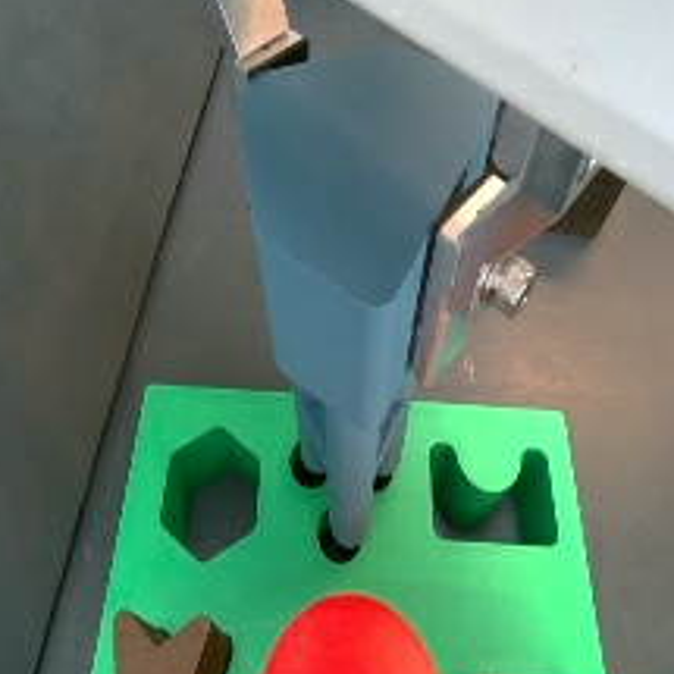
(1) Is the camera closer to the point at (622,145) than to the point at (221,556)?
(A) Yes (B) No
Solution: (A)
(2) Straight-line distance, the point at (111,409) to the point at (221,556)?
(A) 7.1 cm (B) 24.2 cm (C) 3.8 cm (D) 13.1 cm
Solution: (D)
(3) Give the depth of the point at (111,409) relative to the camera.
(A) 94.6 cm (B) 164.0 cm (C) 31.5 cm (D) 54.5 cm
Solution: (C)
